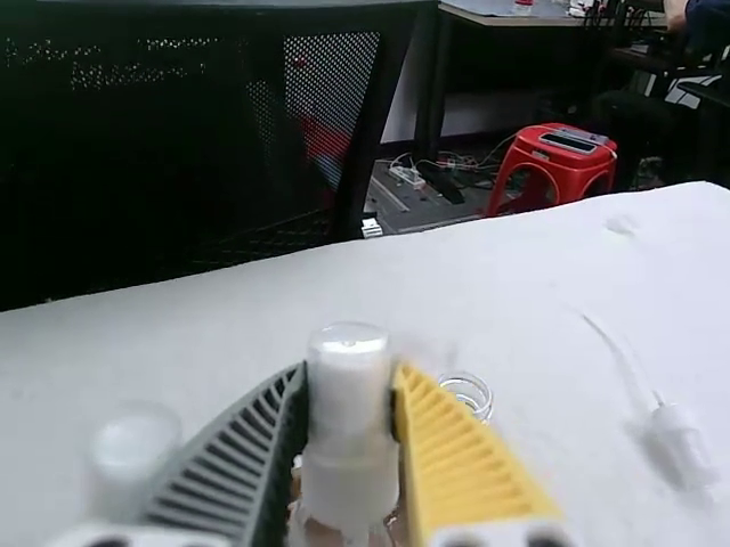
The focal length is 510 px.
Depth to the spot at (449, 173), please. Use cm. 197.4 cm.
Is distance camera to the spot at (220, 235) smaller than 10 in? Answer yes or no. No.
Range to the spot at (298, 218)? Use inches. 22.9 in.
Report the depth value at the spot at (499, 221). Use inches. 18.4 in.
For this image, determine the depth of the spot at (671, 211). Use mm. 504 mm.
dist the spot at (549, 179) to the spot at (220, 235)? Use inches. 43.2 in.
